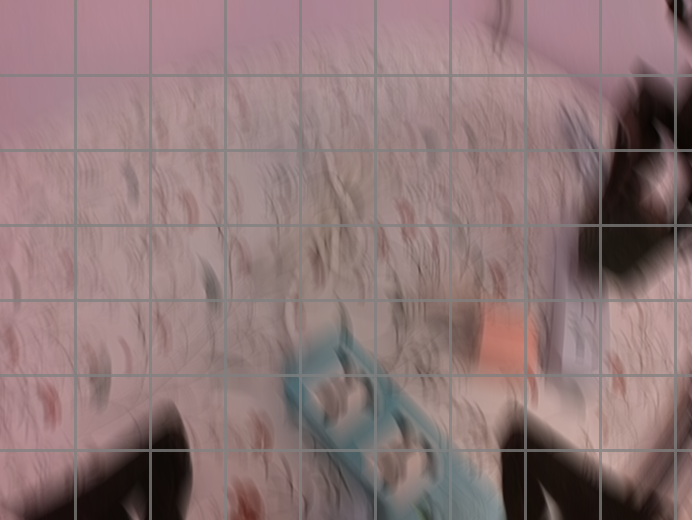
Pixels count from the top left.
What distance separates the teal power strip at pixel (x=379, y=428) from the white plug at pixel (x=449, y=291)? About 10.3 cm
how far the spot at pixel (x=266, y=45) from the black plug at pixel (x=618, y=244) About 58.1 cm
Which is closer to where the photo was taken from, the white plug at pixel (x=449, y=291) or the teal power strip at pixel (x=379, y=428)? The teal power strip
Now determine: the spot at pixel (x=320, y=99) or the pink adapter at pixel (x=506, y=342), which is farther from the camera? The spot at pixel (x=320, y=99)
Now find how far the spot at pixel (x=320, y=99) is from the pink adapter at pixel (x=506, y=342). About 37.3 cm
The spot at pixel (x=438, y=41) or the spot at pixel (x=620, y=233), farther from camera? The spot at pixel (x=438, y=41)
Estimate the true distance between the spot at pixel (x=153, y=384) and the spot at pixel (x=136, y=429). About 3.3 cm
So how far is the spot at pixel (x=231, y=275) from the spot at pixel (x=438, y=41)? About 64.4 cm
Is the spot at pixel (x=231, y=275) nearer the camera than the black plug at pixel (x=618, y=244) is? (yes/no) No
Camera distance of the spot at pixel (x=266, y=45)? About 54.4 cm
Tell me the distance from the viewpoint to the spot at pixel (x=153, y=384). About 21.7 cm
